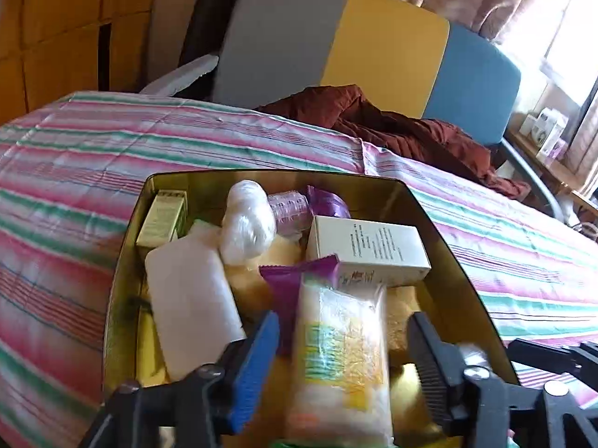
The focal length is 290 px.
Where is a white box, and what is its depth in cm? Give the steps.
Location: (370, 245)
Edges: (306, 251), (430, 264)
Size in the image = sqrt((430 - 306)^2 + (264 - 251)^2) = 125 px
True size ≈ 10.3 cm
Depth = focal length * true size / size in the image = 290 * 10.3 / 125 = 23.9 cm
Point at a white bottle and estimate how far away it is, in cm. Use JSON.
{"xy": [188, 296], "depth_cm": 16.1}
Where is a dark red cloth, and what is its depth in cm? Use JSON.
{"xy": [389, 125], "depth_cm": 60.1}
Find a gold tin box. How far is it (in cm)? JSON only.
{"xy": [454, 259], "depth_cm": 24.8}
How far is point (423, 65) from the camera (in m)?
0.825
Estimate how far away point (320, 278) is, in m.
0.177
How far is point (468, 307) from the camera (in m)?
0.231
